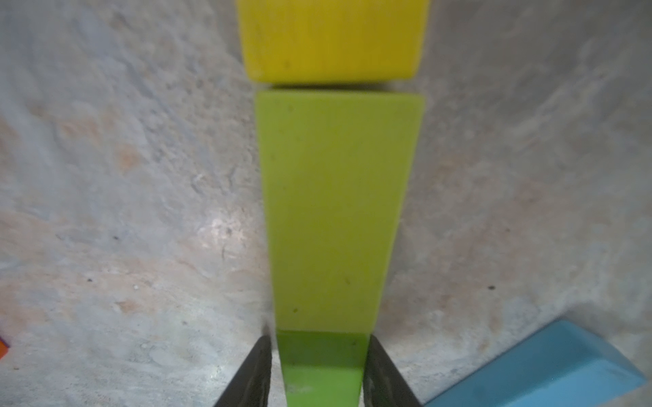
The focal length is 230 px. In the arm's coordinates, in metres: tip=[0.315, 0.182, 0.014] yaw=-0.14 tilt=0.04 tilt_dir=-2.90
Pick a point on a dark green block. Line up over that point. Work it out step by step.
Dark green block: pixel (321, 370)
Where the gripper would land: (317, 346)
Offset right in the image ≈ 0.002 m
Offset up in the image ≈ 0.007 m (as if seen from straight overhead; perspective puts the point's pixel below the landing spot)
Image right, in the arm's axes = (cos(yaw), sin(yaw)) = (cos(-0.14), sin(-0.14)) = (0.990, -0.140)
Image up, in the arm's axes = (-sin(yaw), cos(yaw)) = (0.140, 0.990)
Move = offset right × image right + offset up × image up = 0.002 × (0.990, -0.140) + 0.007 × (0.140, 0.990) = (0.003, 0.007) m
New position = tip + move = (0.315, 0.182) + (0.003, 0.007) = (0.318, 0.189) m
Length of the move = √(0.003² + 0.007²) = 0.008 m
Lined up to begin with (within 0.02 m)? 0.008 < 0.02, so yes
